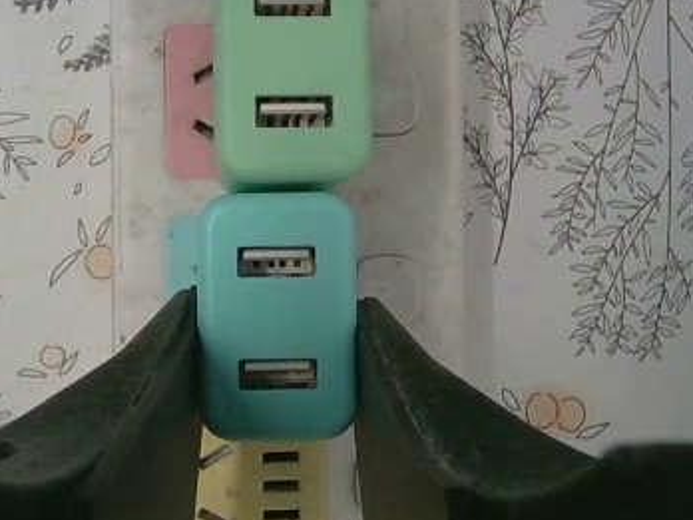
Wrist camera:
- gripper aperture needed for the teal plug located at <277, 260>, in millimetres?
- 25 millimetres
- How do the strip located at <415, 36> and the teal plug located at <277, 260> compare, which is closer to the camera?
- the teal plug
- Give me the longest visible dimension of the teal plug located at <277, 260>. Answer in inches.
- 1.6 inches
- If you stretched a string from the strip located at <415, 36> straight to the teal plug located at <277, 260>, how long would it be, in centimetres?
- 7.3 centimetres
